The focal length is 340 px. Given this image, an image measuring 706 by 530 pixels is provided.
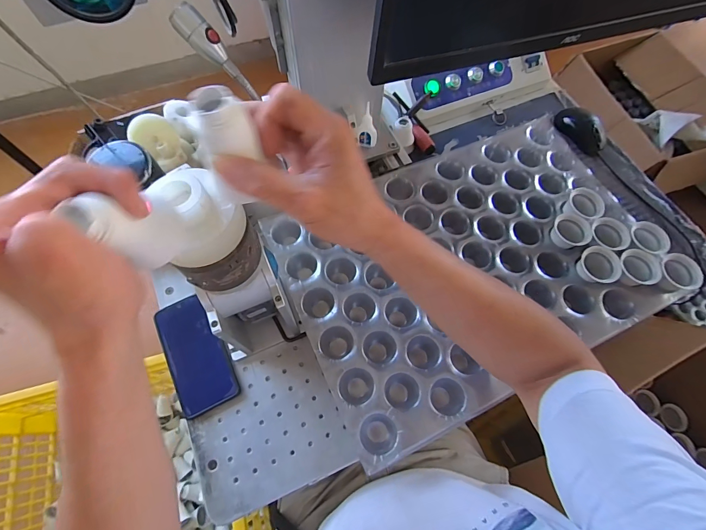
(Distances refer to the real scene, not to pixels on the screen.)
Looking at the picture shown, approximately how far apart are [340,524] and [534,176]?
58.5 cm

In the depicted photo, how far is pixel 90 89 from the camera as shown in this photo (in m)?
1.830

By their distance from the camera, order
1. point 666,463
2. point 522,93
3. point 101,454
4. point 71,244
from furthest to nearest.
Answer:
point 522,93, point 666,463, point 101,454, point 71,244

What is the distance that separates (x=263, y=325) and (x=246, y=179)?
0.318m

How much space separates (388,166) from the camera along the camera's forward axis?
0.586 metres

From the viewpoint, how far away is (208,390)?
472 mm

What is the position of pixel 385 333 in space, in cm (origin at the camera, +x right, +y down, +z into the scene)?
(4.4, 9.2, 46.4)

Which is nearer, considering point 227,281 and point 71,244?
point 71,244

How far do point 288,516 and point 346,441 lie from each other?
0.190 m

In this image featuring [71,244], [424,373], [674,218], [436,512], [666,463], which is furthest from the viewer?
[674,218]

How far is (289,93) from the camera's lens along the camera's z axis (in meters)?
0.215

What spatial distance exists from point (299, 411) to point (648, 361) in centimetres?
78.0

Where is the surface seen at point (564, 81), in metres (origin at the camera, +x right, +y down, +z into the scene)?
(0.928, -0.807, 1.511)

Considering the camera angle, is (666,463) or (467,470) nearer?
(666,463)

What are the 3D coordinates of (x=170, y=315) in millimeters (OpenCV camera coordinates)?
(-265, 73, 501)

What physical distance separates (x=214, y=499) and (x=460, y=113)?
76.5 centimetres

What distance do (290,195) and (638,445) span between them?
0.306 metres

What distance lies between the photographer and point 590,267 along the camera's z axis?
20.06 inches

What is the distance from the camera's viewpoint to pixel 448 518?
343 mm

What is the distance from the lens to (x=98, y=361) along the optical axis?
186 millimetres

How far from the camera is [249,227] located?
314 mm

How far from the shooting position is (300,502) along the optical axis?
21.00 inches

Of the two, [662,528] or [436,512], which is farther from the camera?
[436,512]
